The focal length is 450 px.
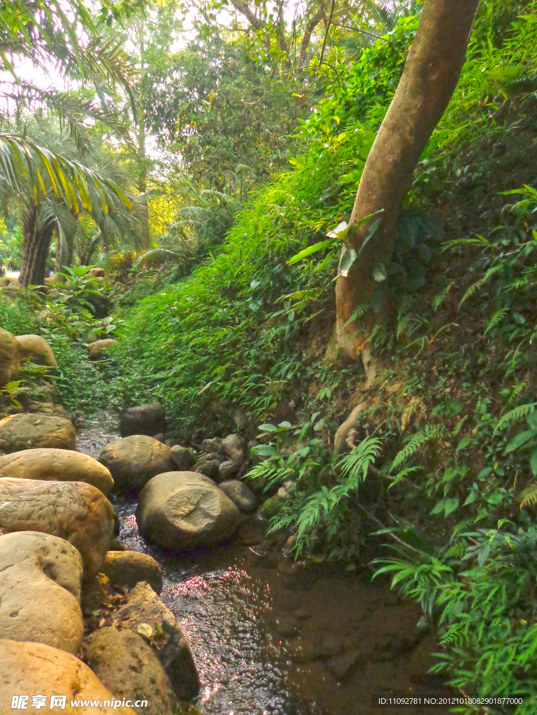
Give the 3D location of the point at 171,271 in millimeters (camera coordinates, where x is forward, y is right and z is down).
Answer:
(10836, -2320, -2068)

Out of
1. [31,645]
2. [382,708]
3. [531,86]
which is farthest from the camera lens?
[531,86]

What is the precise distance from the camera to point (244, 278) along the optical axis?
619cm

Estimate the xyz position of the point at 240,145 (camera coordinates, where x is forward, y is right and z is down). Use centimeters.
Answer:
(1114, -70, -523)

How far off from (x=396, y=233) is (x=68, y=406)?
4.75 m

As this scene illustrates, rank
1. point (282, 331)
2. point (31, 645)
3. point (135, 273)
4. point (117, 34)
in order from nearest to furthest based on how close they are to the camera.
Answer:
point (31, 645) → point (282, 331) → point (117, 34) → point (135, 273)

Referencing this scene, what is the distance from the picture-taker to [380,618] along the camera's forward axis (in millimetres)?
3086

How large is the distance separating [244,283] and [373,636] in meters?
4.42

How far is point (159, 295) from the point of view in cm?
902

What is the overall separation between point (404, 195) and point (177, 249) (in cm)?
760

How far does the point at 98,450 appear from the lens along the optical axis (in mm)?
5352

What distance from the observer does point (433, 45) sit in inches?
124

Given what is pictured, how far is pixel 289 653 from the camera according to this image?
292 cm

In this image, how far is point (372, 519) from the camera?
3539 millimetres

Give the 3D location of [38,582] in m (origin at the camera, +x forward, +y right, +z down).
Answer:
(2.19, -1.11, 1.09)

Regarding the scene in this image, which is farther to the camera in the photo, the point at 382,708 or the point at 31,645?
the point at 382,708

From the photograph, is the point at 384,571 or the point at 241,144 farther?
the point at 241,144

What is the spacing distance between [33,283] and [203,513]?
1165cm

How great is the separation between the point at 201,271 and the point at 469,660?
6.66 meters

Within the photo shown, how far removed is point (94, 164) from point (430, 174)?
9.13 meters

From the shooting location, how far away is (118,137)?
973 cm

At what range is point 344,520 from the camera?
11.8ft

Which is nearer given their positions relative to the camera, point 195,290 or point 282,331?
point 282,331
